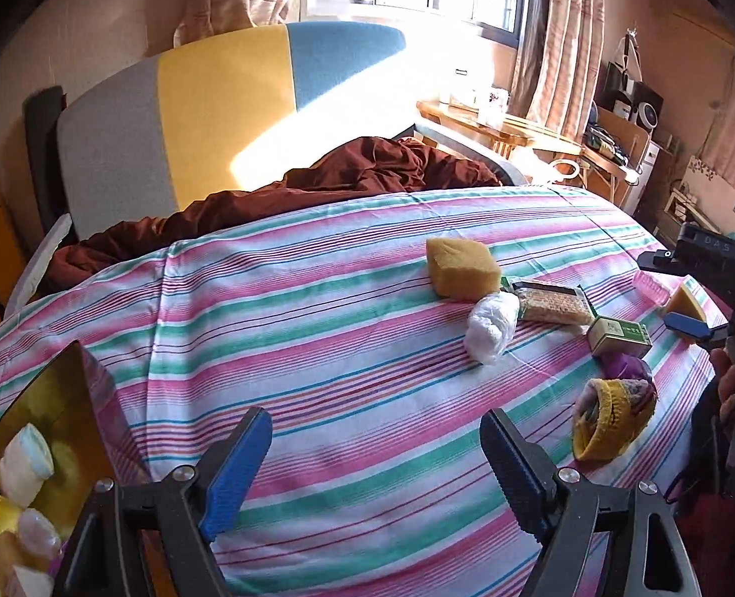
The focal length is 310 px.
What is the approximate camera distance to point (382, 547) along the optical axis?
0.134 metres

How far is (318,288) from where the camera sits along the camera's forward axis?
29.1cm

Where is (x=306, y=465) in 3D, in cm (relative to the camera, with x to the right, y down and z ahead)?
(-4.0, 10.5, 17.1)

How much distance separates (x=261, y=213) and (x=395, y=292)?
0.224 meters

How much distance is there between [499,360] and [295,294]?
19.3cm

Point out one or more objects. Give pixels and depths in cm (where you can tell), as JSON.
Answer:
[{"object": "gold-coloured metal tray", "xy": [52, 401]}, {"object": "tan block-shaped sponge", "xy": [460, 269], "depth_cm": 27.0}, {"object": "yellow knitted pouch", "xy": [610, 426], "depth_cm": 15.3}, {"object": "clear-wrapped cracker packet", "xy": [552, 301]}, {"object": "rolled white-and-blue cloth", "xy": [25, 464]}, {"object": "green-and-white carton", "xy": [620, 334], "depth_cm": 22.1}]

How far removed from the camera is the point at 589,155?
1214 millimetres

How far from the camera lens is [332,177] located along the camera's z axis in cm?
52.0

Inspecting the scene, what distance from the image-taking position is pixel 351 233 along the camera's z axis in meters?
0.360

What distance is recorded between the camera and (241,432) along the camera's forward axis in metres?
0.091

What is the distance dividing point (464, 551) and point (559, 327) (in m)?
0.230

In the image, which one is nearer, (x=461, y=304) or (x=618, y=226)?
(x=461, y=304)

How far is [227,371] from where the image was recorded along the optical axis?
0.219 meters

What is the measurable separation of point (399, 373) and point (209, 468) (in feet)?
0.563

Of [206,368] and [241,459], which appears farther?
[206,368]

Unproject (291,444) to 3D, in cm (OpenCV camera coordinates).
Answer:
(-5.1, 9.5, 18.1)

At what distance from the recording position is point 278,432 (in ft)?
0.613

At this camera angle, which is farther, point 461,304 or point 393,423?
point 461,304
